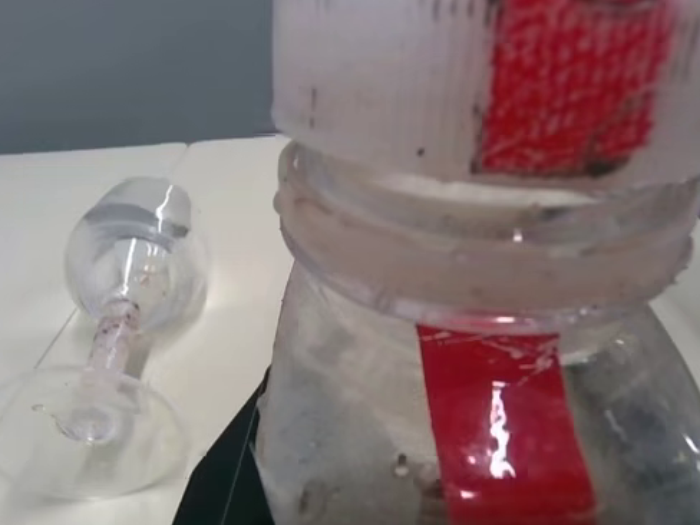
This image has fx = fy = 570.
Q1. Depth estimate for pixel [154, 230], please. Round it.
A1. roughly 31 centimeters

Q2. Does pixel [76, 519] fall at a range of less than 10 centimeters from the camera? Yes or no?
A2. no

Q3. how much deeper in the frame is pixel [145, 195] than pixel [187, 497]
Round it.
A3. roughly 25 centimeters

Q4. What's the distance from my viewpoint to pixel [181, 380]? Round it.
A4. roughly 28 centimeters

